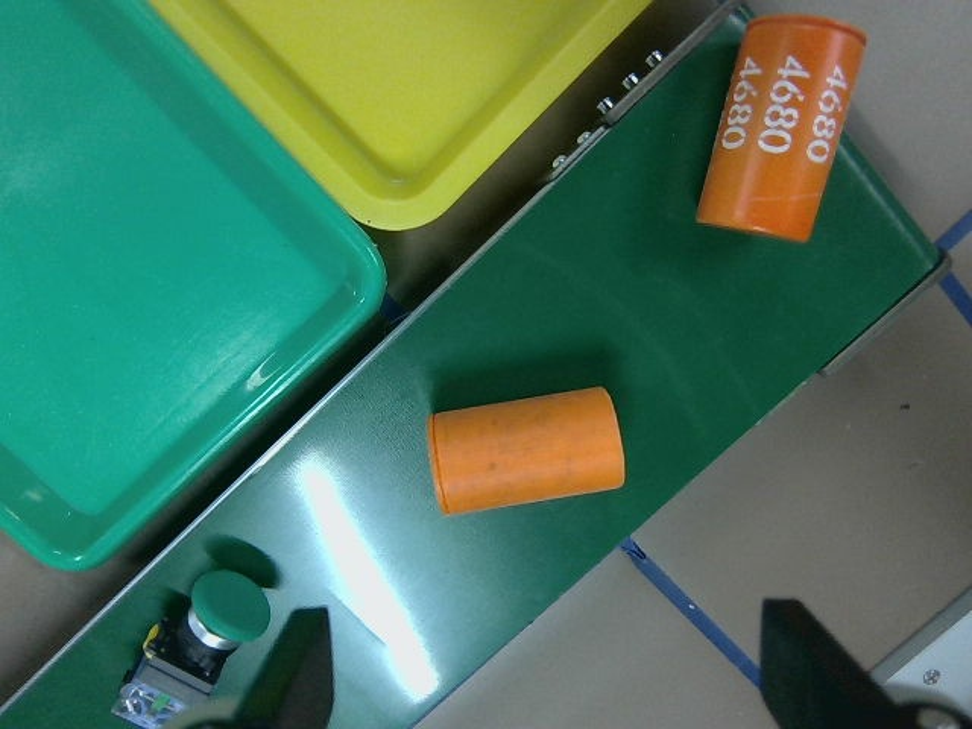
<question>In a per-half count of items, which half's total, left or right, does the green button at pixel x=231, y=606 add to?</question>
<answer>left</answer>
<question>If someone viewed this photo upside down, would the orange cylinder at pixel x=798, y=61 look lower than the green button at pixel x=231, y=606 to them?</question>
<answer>yes</answer>
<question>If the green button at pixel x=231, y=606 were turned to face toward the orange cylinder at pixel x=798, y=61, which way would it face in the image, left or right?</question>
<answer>right</answer>
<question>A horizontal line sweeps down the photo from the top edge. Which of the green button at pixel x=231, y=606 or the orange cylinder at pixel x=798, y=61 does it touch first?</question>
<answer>the orange cylinder</answer>
